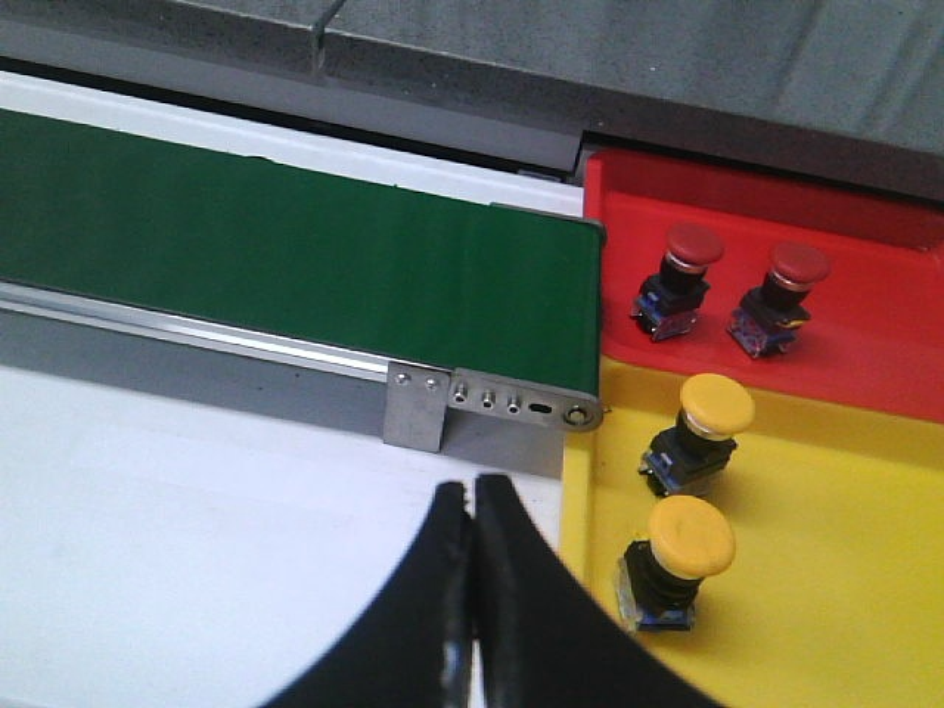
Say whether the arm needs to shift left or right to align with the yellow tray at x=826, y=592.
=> Right, that's it.
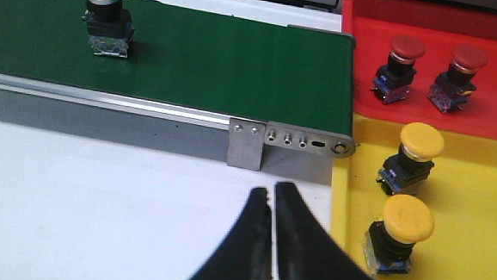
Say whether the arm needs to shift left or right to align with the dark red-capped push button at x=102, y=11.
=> Left, that's it.
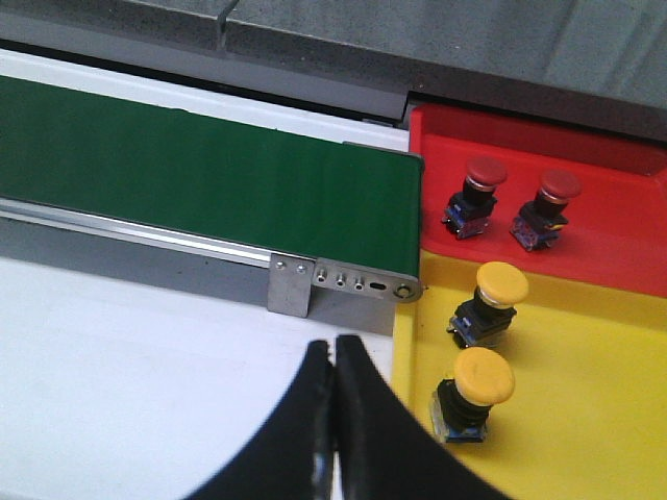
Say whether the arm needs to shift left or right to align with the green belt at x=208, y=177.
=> Left, that's it.
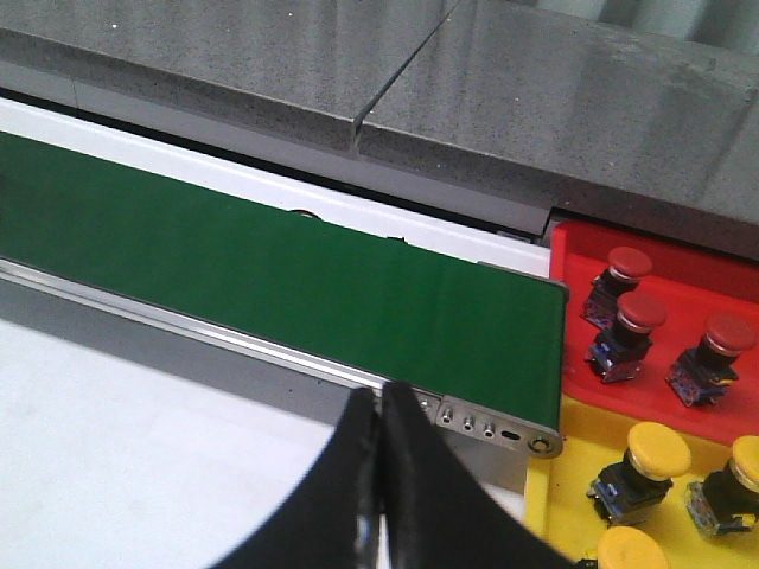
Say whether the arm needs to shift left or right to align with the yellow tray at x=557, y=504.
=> Right, that's it.
